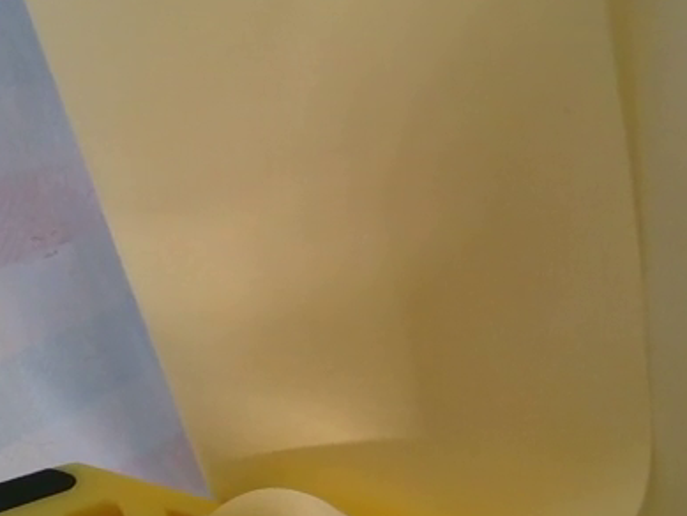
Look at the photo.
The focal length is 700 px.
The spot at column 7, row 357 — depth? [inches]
8.5 inches.
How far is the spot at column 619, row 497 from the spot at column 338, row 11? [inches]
It's about 2.7 inches.
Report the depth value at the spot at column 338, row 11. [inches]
Somewhere near 3.6 inches.
